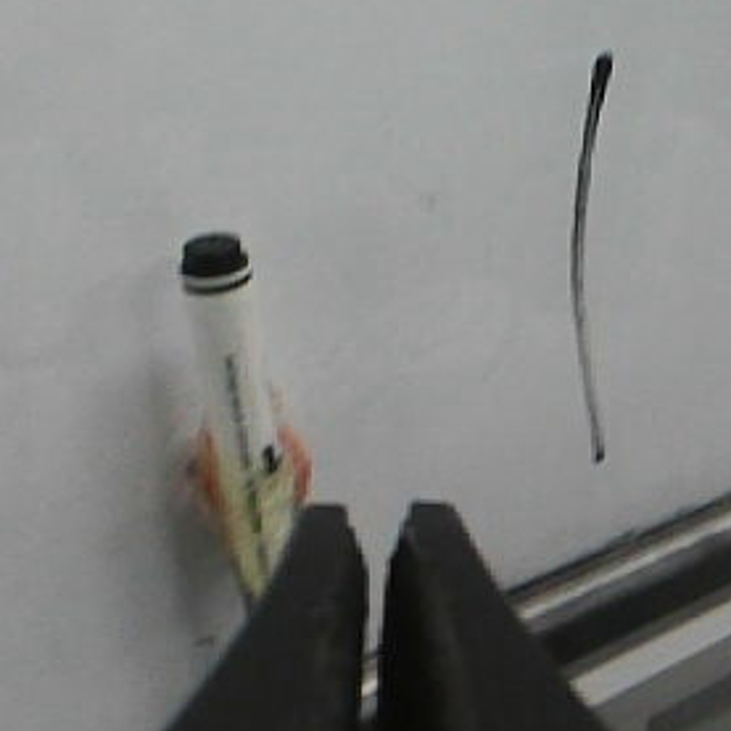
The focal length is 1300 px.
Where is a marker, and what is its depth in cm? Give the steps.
Position in the image: (252, 478)
Edge pixels: (206, 422), (273, 407)
Span in the image = √((273 − 206)² + (422 − 407)²) = 69 px
Actual span ≈ 1.5 cm
Depth = focal length × actual span / span in the image = 1300 × 1.5 / 69 = 28.3 cm
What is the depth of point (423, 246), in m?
0.322
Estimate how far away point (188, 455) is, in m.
0.301
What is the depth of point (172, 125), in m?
0.277
